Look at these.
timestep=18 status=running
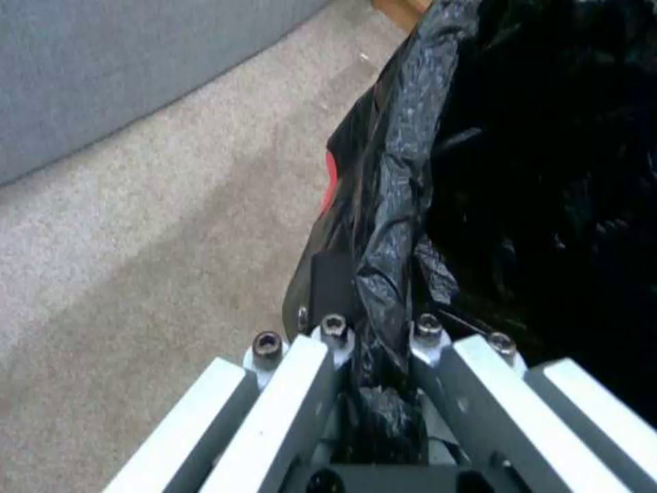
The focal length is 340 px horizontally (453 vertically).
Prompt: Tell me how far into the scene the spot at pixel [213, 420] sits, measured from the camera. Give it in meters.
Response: Around 0.070m

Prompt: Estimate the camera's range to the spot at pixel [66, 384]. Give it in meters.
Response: Around 0.324m

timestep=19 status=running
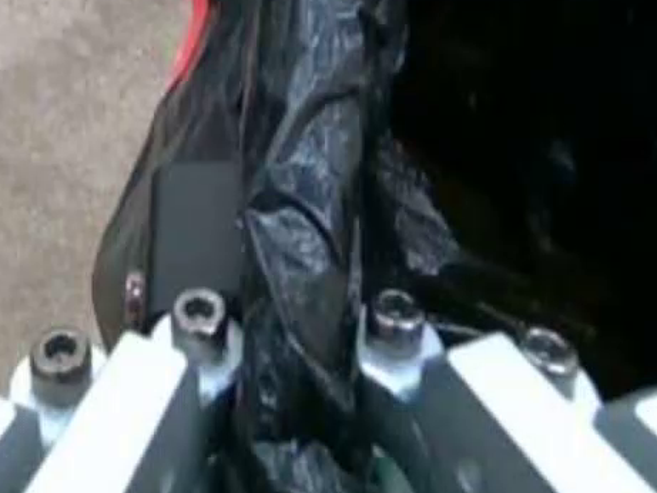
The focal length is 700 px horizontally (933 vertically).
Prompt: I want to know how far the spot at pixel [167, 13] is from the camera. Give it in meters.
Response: Around 0.714m

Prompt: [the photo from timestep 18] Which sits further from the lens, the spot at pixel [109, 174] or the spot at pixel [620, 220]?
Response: The spot at pixel [109, 174]

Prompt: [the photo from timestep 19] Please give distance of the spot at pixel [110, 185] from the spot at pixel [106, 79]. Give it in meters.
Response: Around 0.100m

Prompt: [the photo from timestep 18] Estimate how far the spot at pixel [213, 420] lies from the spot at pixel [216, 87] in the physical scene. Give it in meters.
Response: Around 0.566m

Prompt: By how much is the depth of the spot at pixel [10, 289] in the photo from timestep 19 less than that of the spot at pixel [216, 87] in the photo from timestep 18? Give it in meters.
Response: 0.087m

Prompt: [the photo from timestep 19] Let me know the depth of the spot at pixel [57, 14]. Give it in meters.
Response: Around 0.628m

